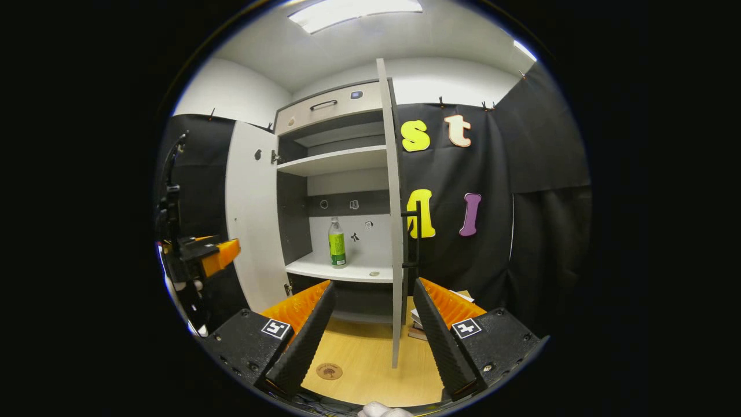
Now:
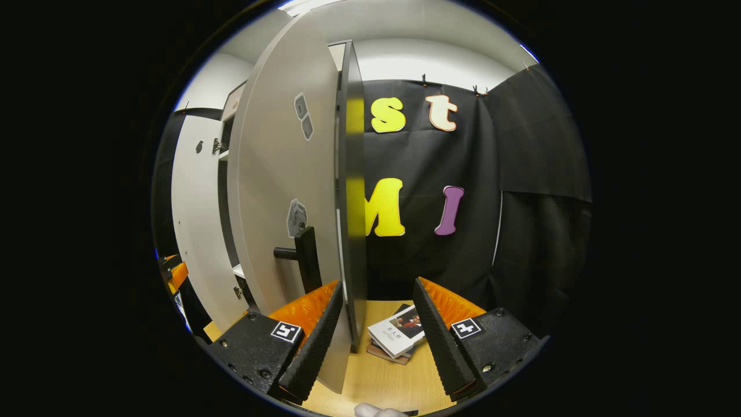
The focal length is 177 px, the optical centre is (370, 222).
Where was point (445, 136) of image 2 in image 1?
[463, 152]
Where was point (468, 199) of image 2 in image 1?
[485, 204]
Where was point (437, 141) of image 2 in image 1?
[456, 156]
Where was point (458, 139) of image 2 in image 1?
[473, 153]
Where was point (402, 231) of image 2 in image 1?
[433, 233]
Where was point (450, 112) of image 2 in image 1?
[465, 130]
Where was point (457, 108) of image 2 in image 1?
[470, 125]
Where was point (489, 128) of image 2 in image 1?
[497, 140]
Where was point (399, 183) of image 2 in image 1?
[429, 193]
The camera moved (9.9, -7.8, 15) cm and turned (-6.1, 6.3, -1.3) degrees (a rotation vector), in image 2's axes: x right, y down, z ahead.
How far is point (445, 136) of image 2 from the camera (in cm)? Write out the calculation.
Same point in image 1: (463, 152)
Lens distortion: too large to triangulate
Depth by eye: about 74.6 cm
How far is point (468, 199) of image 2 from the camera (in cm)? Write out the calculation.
Same point in image 1: (485, 204)
Lens distortion: too large to triangulate
Depth by eye: about 82.6 cm
